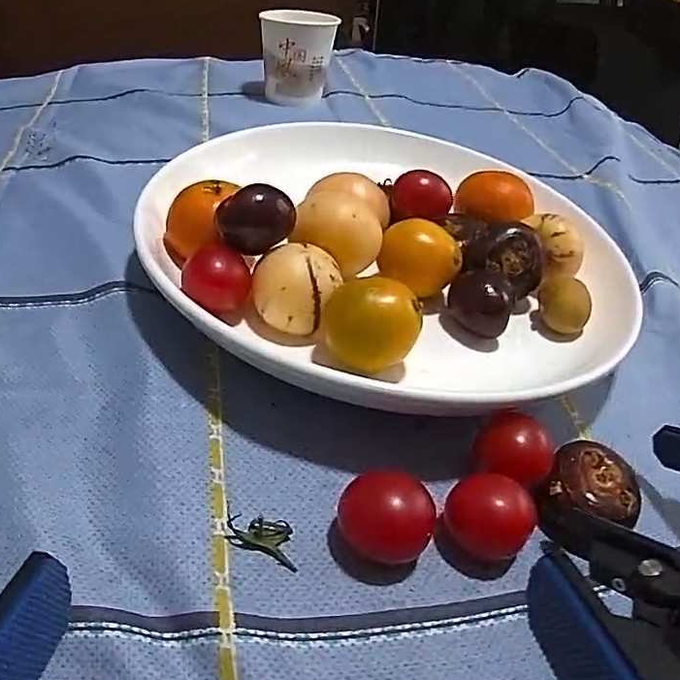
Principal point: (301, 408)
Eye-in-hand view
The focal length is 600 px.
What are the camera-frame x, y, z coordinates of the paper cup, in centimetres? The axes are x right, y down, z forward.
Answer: (0.0, -30.8, 45.0)
